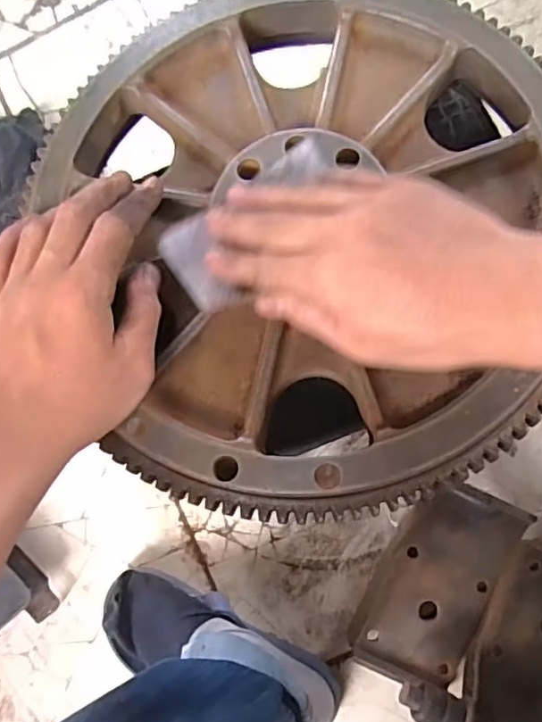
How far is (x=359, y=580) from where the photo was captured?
61.8 centimetres

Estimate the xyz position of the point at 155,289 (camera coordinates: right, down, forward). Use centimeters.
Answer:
(-6.0, -3.7, 32.9)

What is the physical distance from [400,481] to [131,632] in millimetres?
430

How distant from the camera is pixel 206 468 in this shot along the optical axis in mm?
301

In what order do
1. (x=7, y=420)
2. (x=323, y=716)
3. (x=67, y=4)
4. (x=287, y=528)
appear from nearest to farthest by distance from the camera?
(x=7, y=420) < (x=323, y=716) < (x=287, y=528) < (x=67, y=4)

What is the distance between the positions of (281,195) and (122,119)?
0.138 meters

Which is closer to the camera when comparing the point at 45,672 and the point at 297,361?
the point at 297,361

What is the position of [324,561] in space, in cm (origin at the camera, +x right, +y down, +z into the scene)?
(5.6, 20.9, 62.6)

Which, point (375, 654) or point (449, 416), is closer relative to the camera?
point (449, 416)

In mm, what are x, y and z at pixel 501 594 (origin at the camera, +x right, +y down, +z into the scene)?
(225, 228, 577)

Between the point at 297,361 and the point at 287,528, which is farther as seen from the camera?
the point at 287,528

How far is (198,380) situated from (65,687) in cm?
50.2

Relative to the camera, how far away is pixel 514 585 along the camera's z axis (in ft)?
1.885

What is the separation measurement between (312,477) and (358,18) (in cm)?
26.5

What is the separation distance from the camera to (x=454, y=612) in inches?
23.10

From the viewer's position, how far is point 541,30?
0.678 metres

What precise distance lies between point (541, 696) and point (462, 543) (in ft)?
0.534

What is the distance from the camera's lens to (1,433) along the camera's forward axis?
0.270 meters

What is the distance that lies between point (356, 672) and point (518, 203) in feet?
1.594

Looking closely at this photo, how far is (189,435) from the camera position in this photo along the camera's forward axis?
0.305m

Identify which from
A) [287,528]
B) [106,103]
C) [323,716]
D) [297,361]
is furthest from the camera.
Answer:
[287,528]

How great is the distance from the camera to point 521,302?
237 millimetres

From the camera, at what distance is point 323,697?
0.561 meters
